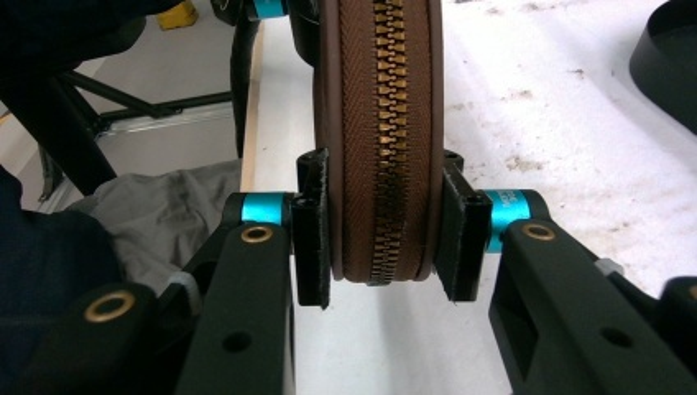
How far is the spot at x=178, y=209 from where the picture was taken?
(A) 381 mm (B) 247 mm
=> A
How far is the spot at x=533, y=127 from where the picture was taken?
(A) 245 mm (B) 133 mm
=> A
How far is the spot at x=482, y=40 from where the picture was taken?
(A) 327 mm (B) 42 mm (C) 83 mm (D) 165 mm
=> A
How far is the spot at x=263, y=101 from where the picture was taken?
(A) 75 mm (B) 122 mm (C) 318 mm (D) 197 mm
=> C
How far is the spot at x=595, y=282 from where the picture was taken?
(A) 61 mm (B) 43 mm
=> A
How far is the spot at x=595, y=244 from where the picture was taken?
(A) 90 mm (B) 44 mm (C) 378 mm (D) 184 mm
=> D
